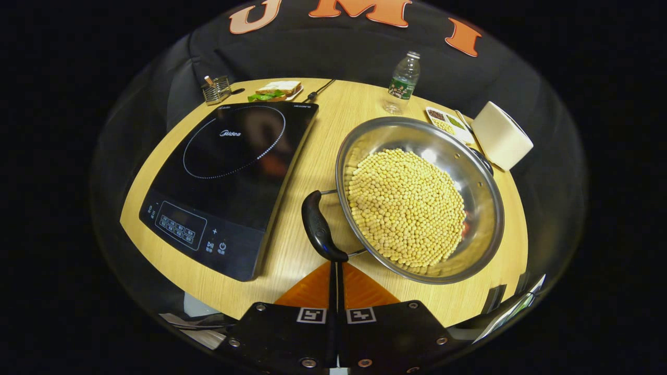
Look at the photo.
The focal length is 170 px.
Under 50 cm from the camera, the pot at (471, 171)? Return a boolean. True
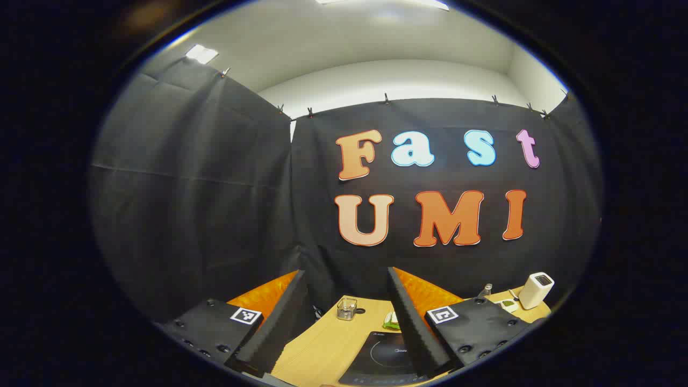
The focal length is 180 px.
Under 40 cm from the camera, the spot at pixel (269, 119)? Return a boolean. False
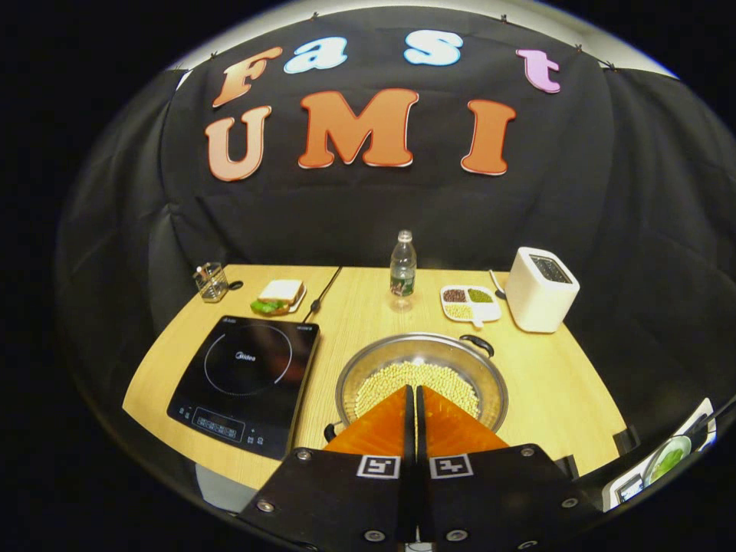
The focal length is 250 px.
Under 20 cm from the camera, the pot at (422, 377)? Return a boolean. False
